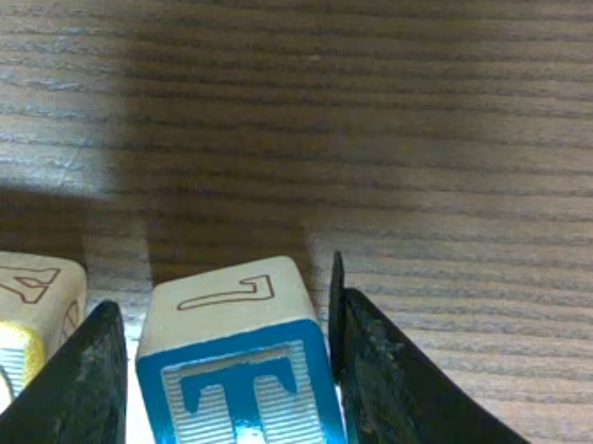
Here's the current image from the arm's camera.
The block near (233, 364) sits 1.1 centimeters from the gripper's fingertips.
